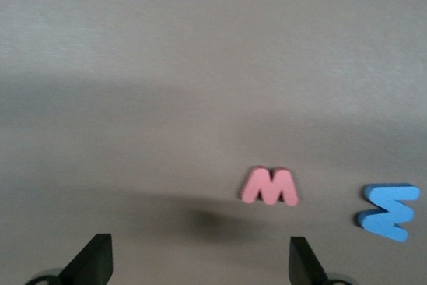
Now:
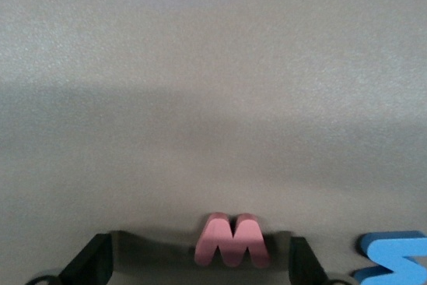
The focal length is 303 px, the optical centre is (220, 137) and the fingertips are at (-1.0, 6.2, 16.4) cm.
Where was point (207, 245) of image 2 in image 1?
[251, 187]
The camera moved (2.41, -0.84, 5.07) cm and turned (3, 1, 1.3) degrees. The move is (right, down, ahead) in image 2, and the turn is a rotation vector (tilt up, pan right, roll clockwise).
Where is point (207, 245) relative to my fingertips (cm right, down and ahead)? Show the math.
Same point in image 1: (251, 187)
Lens distortion: small
Without the rotation = (251, 187) rotated by (-3, -1, -1.3) degrees = (247, 203)
Disparity in y = 203 - 245 = -42 px
Pixels from centre = 203 - 137 = 66 px
Depth = (focal length * move down - pixels from centre * move ahead) / disparity = (303 * (-0.84) - 66 * 5.07) / (-42) = (-254.52 - 334.62) / (-42) = -589.14 / (-42) = 14.0 cm
Right of the camera = (x - centre x) * depth / focal length = (207 - 220) * 14.0 / 303 = -0.6 cm
Down from the camera = (y - centre y) * depth / focal length = (245 - 137) * 14.0 / 303 = 5.0 cm
From the fingertips = (right, down, depth) - fingertips = (-0.6, 5.0, 14.0) - (-1.0, 6.2, 16.4) = (0.4, -1.2, -2.4) cm
Would the fingertips close on that exact spot? maybe
